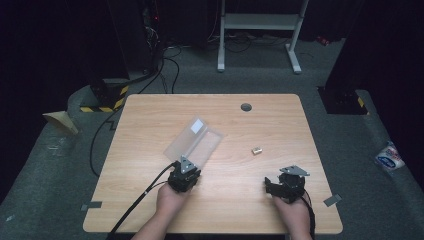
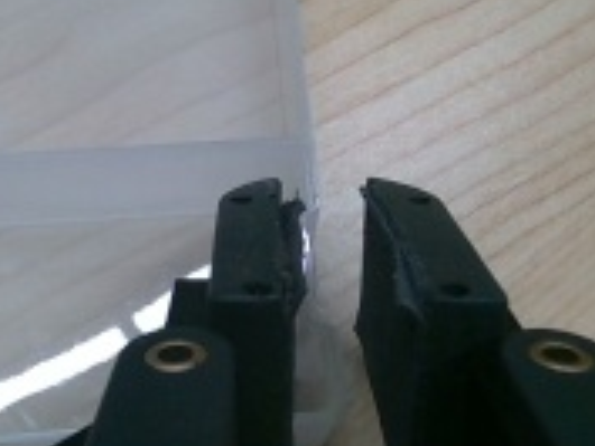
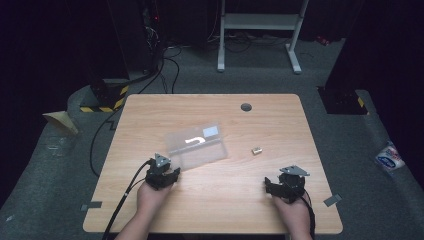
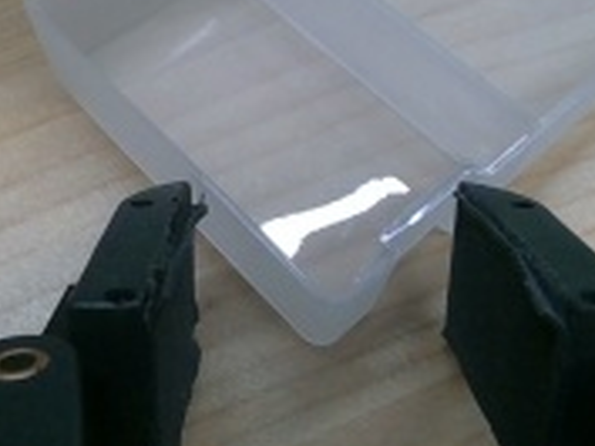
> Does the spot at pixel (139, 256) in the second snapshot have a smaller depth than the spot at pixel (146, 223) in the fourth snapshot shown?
nope
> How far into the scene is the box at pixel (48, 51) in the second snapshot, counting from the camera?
14.3 centimeters
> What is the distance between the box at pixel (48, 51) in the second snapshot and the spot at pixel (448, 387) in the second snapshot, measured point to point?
10.6 centimeters
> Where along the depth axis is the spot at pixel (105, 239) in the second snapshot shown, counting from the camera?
11.3 centimeters
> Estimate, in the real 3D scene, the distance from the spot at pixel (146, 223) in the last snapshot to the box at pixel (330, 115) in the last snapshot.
5.4 centimeters
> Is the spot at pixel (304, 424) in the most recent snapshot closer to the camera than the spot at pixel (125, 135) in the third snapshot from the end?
yep
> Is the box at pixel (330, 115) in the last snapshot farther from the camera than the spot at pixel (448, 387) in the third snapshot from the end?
yep
